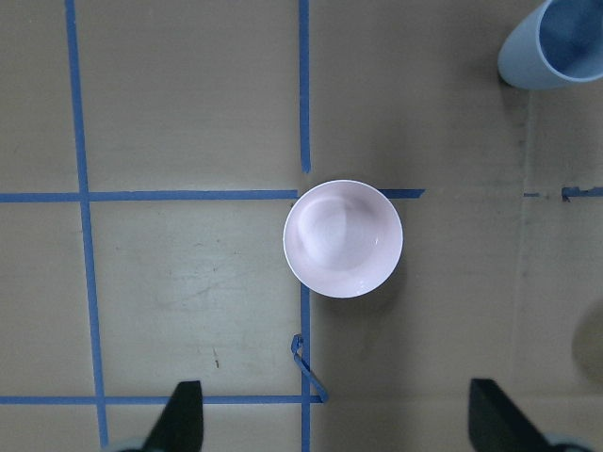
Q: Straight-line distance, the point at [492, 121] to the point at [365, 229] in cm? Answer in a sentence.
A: I'd say 17.5 centimeters.
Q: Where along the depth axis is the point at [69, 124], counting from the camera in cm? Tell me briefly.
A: Around 45.8 centimeters.
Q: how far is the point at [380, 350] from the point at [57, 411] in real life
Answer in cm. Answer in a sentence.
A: The distance is about 38.2 centimeters.
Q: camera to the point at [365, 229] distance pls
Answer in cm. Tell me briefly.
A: About 47.0 centimeters.
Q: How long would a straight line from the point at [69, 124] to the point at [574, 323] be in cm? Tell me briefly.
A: Roughly 59.6 centimeters in a straight line.
